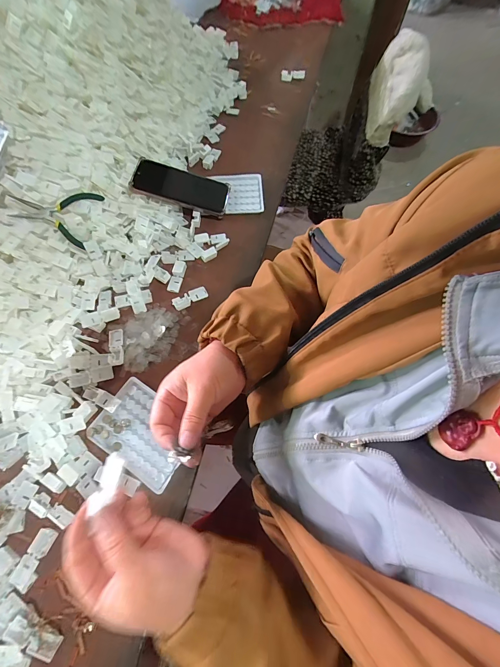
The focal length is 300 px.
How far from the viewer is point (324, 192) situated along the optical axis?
3.209 ft

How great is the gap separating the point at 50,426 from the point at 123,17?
743mm

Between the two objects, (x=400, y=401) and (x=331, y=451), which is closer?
(x=400, y=401)

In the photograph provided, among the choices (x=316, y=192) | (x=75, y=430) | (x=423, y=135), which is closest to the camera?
(x=75, y=430)

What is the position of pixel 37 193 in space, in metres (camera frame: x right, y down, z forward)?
(-0.325, -0.214, 0.455)

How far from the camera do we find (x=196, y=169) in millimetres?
606

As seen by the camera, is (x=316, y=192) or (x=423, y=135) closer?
(x=316, y=192)

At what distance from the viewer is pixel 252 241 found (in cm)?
53.9

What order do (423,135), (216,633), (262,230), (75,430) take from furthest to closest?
(423,135)
(262,230)
(75,430)
(216,633)

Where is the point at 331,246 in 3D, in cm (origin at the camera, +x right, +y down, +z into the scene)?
(8.9, -9.5, 32.6)

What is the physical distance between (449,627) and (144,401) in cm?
36.2

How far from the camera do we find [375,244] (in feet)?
0.94

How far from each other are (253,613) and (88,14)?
90.4 cm

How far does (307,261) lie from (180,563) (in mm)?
337

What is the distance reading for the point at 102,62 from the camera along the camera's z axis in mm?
557

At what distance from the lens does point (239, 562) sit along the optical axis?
26.9cm

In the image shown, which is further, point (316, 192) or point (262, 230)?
point (316, 192)

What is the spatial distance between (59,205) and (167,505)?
457 millimetres

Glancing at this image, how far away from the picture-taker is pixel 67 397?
0.40m

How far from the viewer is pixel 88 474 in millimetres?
374

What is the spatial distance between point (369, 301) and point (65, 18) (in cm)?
70.4

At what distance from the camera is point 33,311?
446 millimetres

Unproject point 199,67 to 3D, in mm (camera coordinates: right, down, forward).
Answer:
(-117, -623, 697)
